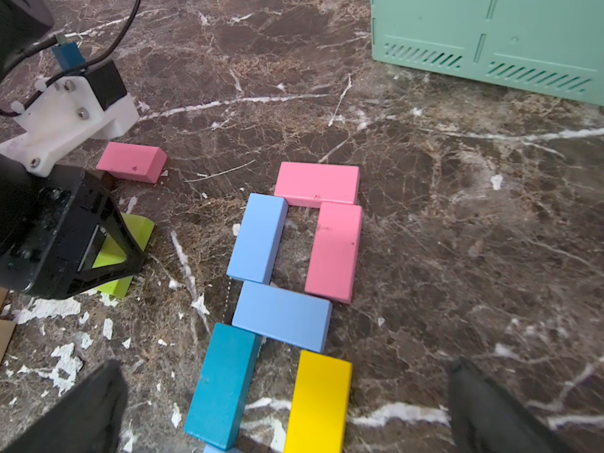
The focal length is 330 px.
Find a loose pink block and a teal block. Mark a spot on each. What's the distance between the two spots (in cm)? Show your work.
Loose pink block: pixel (132, 160), depth: about 30.2 cm
Teal block: pixel (223, 385), depth: about 20.2 cm
Difference in the image plane: about 17.1 cm
Depth difference = 30.2 - 20.2 = 10.0 cm
Distance = sqrt(difference in the image plane^2 + depth difference^2) = sqrt(17.1^2 + 10.0^2) = 19.8 cm
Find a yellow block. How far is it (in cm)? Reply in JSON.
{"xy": [315, 417], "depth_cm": 18.2}
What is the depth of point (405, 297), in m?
0.21
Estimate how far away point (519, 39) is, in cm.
21.9
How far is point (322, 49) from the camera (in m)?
0.32
